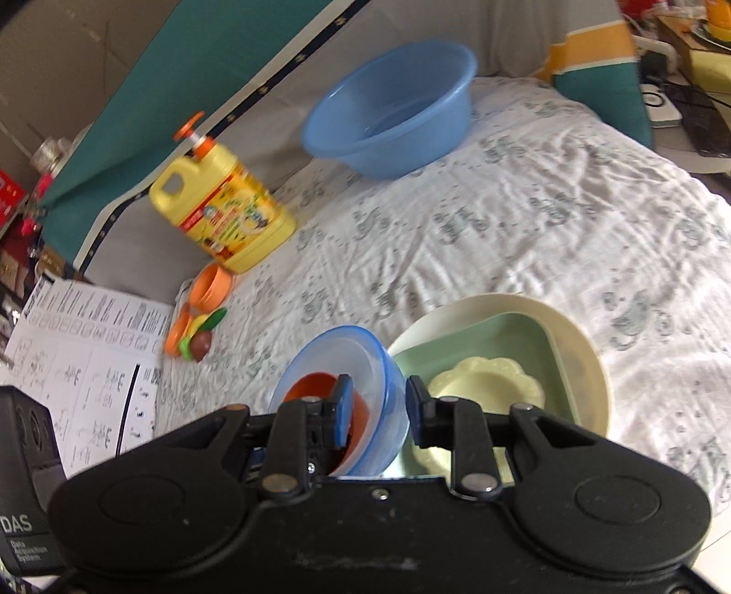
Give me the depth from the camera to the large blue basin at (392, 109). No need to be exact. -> Around 53 cm.
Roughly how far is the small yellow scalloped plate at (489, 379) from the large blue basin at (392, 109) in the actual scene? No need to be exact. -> I get 51 cm.
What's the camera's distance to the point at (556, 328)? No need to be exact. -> About 20 cm from the camera.
